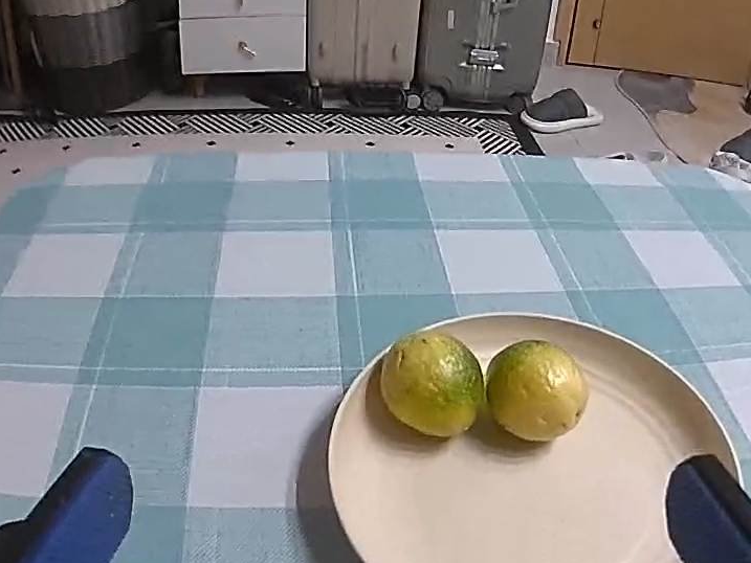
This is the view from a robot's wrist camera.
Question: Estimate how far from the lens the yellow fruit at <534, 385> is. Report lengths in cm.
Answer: 32.6

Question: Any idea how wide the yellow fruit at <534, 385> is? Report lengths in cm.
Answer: 5.2

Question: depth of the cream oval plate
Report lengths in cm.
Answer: 29.5

